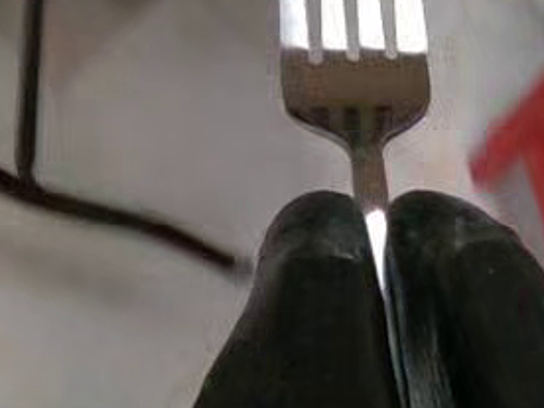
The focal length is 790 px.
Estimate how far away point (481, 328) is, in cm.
6.6
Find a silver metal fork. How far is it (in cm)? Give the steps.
Position in the image: (355, 89)
Edges: (282, 78), (428, 73)
Apparent span = sqrt((428 - 282)**2 + (78 - 73)**2) = 146 px
Real span ~ 2.2 cm
Distance = focal length * real span / apparent span = 790 * 2.2 / 146 = 11.9 cm
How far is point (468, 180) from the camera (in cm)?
88.7
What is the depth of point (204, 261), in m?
0.793
